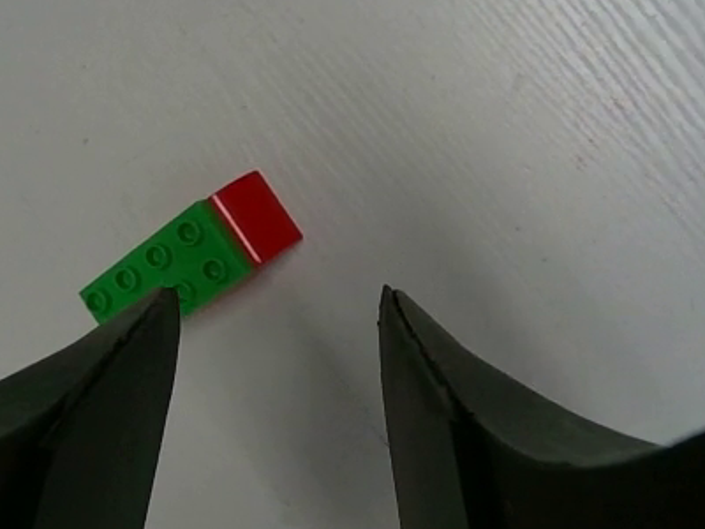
In terms of distance to the camera, between the spot at pixel (459,383) and the spot at pixel (693,203) the larger belongs to the spot at pixel (693,203).
In terms of distance to the camera, between the spot at pixel (90,90) and the spot at pixel (541,4) the larger belongs to the spot at pixel (90,90).
Measured from the camera, the spot at pixel (300,101) is 254 millimeters away.
Looking through the camera, the spot at pixel (455,290) is about 256 millimeters away.
The 3D distance between the spot at pixel (541,4) and the spot at pixel (300,101) comes to 90 millimeters.
